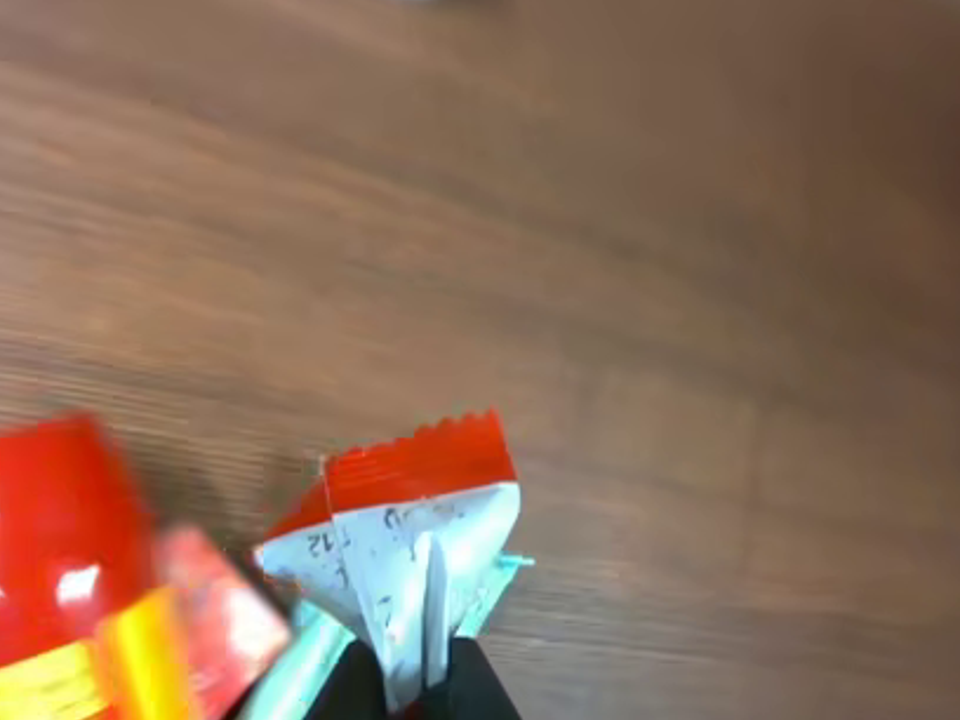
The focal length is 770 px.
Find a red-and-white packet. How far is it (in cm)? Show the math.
Location: (391, 540)
Edges: (337, 615), (508, 457)
Apparent size = √((508 - 337)² + (615 - 457)²) = 233 px
Real size ≈ 2.9 cm
Distance = focal length · real size / apparent size = 770 · 2.9 / 233 = 9.6 cm
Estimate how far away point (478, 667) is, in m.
0.084
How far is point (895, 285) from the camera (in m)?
0.441
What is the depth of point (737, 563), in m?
0.363
